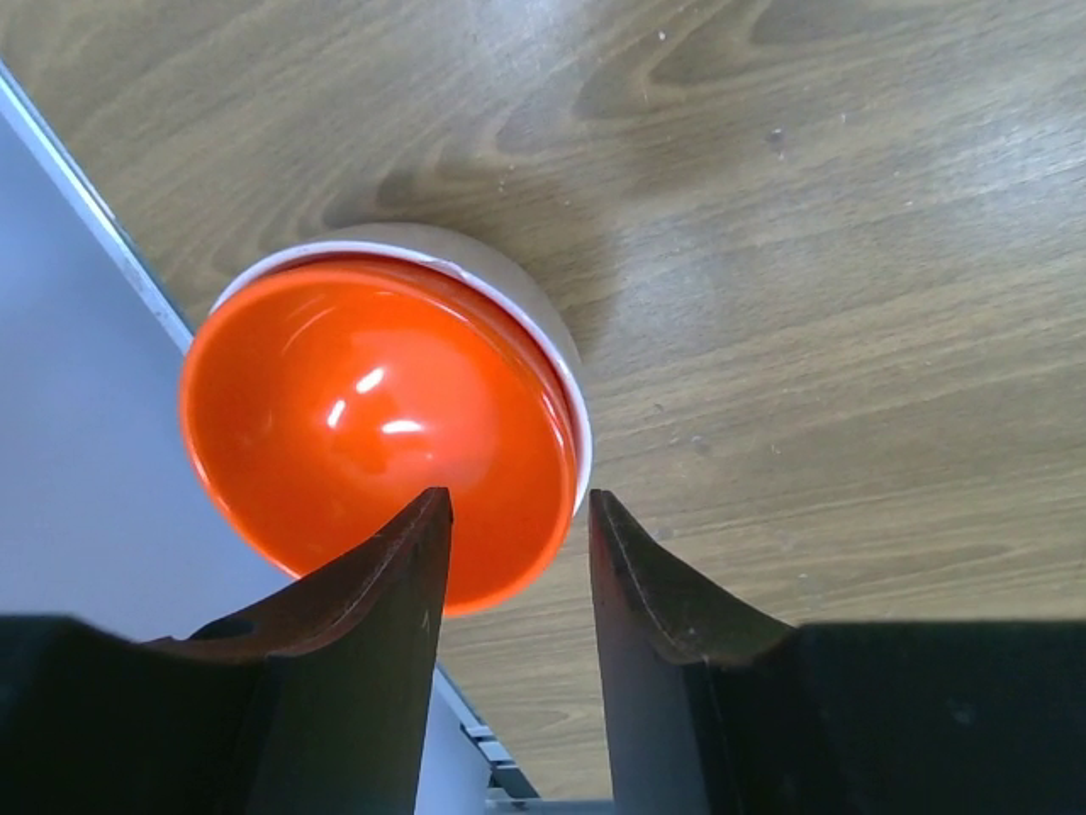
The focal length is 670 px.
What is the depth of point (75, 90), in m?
0.212
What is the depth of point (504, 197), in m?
0.211
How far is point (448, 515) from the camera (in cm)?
13.6
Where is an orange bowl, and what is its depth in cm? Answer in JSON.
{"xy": [352, 382], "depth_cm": 21.1}
